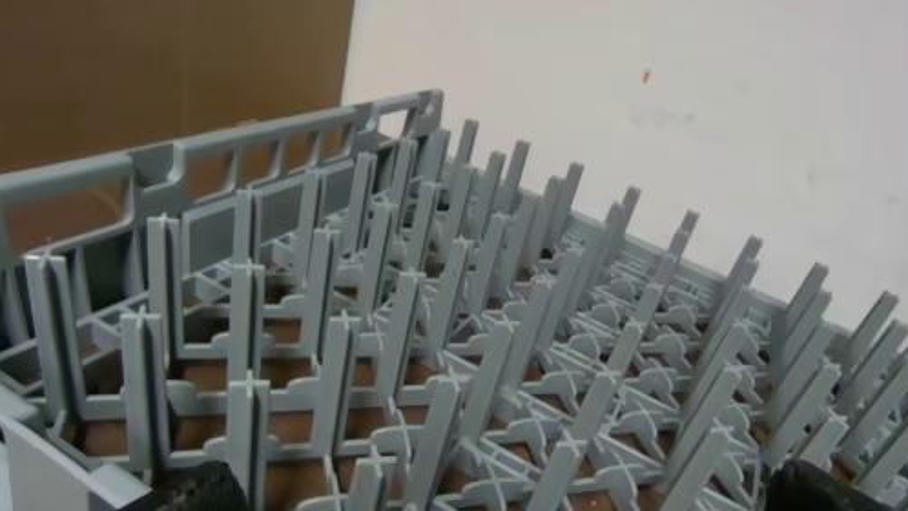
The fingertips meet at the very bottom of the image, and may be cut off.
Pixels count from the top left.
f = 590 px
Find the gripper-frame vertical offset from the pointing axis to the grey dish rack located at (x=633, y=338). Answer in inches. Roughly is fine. down: 5 inches
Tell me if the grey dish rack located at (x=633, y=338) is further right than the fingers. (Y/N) Y
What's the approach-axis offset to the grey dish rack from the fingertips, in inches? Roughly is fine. about 10 inches
